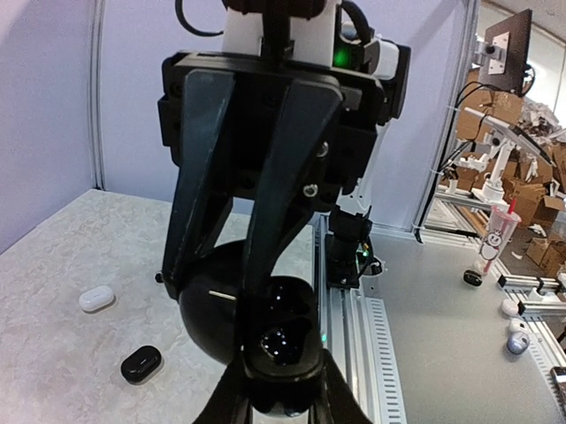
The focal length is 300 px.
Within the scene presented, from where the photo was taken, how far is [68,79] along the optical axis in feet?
2.111

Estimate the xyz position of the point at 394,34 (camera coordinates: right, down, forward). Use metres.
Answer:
(0.286, -0.433, 0.631)

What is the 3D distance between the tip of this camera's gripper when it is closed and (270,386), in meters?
0.031

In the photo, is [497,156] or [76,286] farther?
[497,156]

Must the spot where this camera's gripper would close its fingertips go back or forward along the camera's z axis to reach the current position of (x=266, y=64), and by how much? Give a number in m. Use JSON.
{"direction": "forward", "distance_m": 0.022}

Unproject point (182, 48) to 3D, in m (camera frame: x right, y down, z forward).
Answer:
(-0.262, -0.429, 0.702)

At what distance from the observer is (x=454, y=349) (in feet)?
1.470

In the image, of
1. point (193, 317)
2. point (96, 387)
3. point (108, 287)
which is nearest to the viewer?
point (193, 317)

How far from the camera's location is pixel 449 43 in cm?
61.7

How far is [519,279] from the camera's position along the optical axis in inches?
24.77

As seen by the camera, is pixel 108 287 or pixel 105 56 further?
pixel 105 56

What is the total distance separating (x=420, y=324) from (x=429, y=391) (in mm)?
155

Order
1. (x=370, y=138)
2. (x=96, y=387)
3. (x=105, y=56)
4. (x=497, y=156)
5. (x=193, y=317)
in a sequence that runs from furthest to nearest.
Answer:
(x=497, y=156)
(x=105, y=56)
(x=96, y=387)
(x=370, y=138)
(x=193, y=317)

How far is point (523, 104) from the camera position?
2806 millimetres

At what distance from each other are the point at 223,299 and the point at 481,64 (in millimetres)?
868

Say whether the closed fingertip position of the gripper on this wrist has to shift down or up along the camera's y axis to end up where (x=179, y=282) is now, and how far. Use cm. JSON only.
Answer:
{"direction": "up", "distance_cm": 3.2}

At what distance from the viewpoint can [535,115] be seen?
9.231 ft

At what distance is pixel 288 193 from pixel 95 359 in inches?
17.47

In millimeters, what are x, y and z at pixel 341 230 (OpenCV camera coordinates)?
(125, 47, 603)

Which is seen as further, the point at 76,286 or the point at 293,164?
the point at 76,286

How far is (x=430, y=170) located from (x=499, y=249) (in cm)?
29.1

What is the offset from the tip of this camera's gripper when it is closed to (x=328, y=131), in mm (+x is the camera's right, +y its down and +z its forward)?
(16, -78, 5)

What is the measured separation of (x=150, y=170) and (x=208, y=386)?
0.688 meters

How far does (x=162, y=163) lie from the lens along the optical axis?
2.785 ft

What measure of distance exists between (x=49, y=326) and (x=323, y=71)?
54.0 centimetres

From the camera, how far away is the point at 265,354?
0.227ft

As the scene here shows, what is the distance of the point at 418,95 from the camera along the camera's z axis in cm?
68.9
